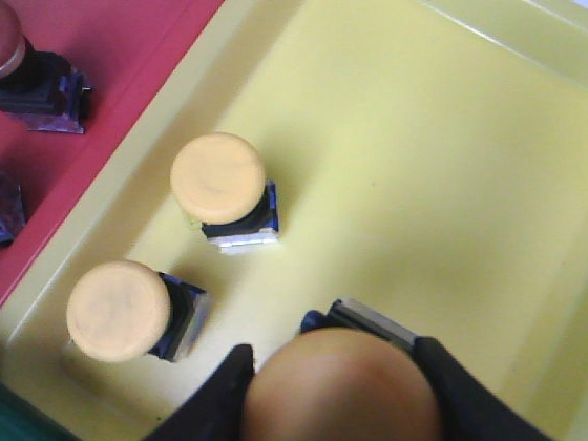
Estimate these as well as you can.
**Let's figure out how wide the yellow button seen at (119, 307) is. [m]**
It measures about 0.039 meters.

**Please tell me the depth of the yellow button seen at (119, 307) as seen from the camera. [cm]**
It's 20.0 centimeters away.

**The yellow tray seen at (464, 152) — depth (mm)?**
I'd estimate 293 millimeters.

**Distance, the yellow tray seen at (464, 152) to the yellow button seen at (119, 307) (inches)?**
They're about 7.8 inches apart.

